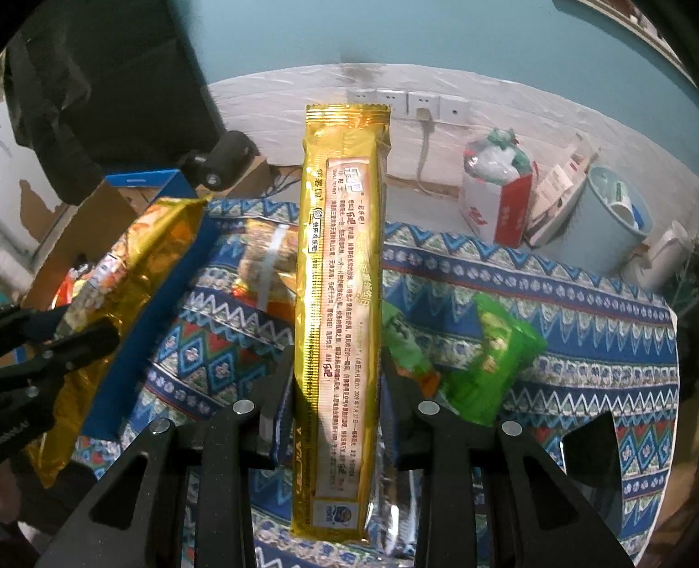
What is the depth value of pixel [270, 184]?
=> approx. 39.0in
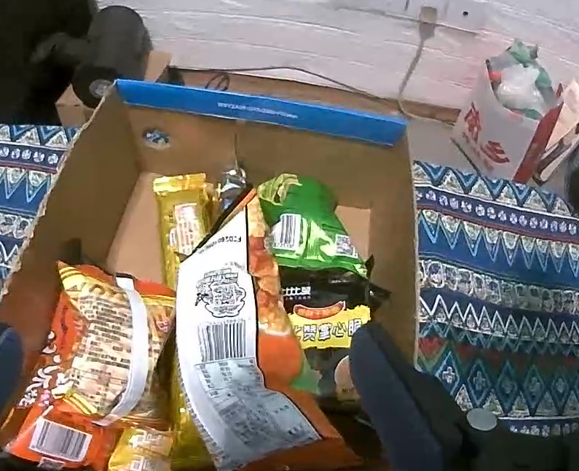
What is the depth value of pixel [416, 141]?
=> approx. 39.6in
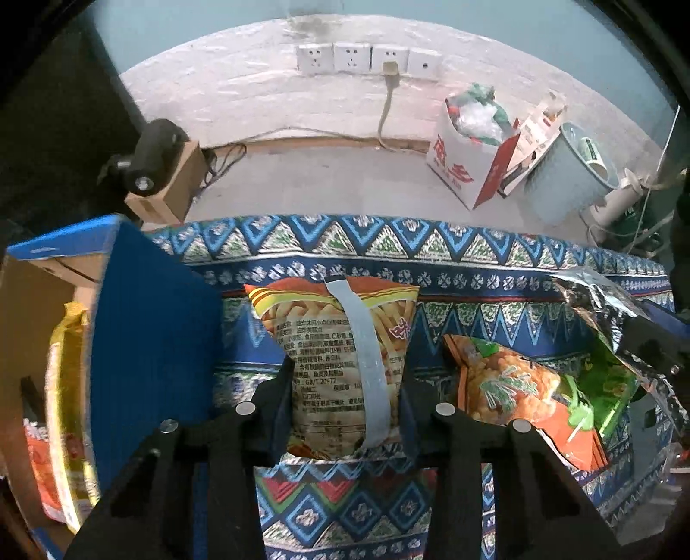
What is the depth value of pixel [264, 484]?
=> approx. 5.1in
